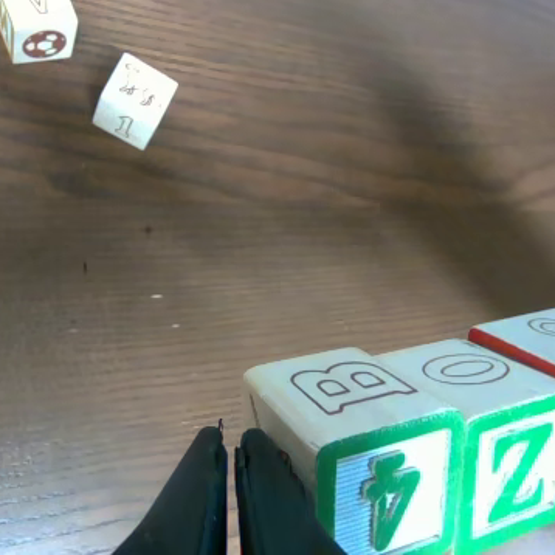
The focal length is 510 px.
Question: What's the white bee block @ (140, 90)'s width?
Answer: 1.2 inches

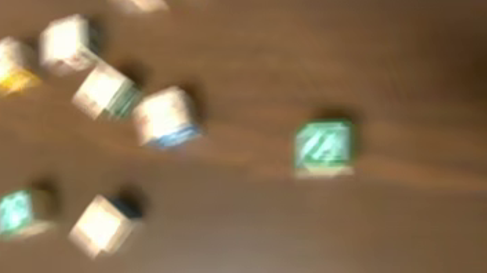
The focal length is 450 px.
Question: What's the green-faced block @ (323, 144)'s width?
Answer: 1.4 inches

